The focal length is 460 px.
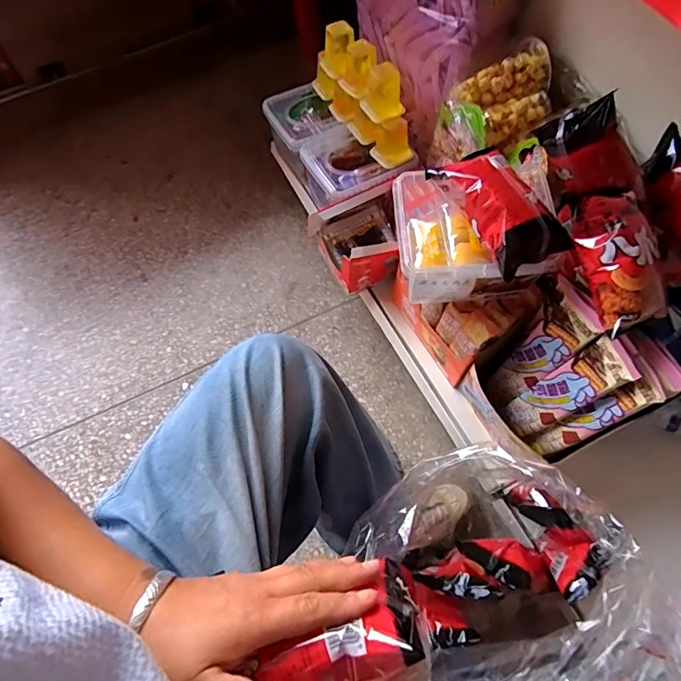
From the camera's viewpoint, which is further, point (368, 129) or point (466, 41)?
point (368, 129)

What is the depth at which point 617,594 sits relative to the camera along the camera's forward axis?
1.374 feet

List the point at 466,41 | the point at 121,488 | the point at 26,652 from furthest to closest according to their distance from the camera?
the point at 466,41 > the point at 121,488 > the point at 26,652

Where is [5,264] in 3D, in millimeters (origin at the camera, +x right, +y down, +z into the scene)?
(-766, -173, 1044)

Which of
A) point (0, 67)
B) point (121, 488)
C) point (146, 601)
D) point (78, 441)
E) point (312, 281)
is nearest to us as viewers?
point (146, 601)

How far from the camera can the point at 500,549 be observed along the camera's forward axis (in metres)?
0.579

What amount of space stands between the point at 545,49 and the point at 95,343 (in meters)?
0.974

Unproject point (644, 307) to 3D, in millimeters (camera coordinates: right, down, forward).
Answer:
(335, -36, 503)

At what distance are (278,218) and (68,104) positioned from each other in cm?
66.6

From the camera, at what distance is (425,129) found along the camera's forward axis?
35.12 inches

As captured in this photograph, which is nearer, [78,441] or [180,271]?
[78,441]

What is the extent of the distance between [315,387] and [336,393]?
0.113 ft

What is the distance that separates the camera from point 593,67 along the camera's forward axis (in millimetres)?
680

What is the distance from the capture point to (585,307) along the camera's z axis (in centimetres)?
54.9

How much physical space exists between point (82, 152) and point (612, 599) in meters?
1.431

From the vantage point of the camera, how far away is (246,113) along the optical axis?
1343 millimetres

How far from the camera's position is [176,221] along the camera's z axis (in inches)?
42.77

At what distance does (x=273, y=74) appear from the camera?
1.348 m

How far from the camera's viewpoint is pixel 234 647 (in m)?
0.260

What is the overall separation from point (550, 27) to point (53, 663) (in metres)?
0.895

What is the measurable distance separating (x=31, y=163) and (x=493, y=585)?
1.415 m

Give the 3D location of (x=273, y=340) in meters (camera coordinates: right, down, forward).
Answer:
(-0.078, 0.000, 0.529)
